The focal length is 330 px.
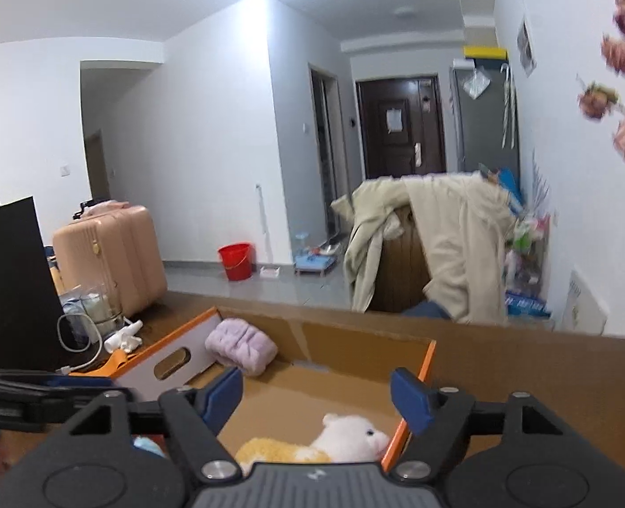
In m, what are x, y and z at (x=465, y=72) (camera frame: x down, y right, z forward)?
(-1.574, 1.262, 2.266)

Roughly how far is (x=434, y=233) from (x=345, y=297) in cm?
154.7

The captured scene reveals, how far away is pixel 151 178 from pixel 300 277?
217.7 centimetres

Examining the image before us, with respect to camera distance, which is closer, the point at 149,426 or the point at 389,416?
the point at 149,426

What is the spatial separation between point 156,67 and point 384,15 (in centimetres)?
261.8

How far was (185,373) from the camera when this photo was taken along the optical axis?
1.366 ft

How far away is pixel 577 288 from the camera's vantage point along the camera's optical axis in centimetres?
95.1

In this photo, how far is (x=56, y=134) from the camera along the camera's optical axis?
6.745 feet

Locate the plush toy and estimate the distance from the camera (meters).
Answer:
(317, 446), 0.244 meters

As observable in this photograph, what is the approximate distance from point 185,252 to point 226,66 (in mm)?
2066

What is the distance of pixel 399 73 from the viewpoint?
401.5 centimetres

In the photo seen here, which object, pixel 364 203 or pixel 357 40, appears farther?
pixel 357 40

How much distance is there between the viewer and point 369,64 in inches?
162.81

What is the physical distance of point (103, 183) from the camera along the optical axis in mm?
3933

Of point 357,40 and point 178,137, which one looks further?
point 357,40

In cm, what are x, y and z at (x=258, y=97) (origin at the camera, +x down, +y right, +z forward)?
(-138.8, -47.4, 265.7)

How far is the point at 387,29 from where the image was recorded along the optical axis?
345.6 centimetres

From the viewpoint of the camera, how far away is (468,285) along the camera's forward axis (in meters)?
0.887
